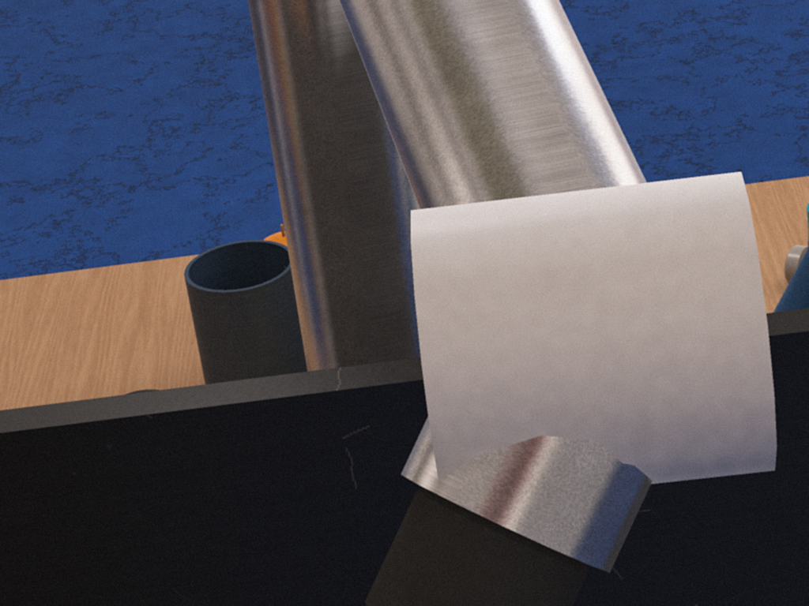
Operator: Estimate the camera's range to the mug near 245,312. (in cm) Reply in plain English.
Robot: Maybe 183 cm.
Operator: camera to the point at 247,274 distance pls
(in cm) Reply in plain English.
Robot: Roughly 191 cm.
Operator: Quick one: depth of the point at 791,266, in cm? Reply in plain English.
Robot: It's 193 cm away.
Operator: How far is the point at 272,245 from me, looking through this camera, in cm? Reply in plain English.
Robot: The camera is 189 cm from the point at 272,245.
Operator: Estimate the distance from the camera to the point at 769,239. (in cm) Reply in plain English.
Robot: Its depth is about 202 cm.
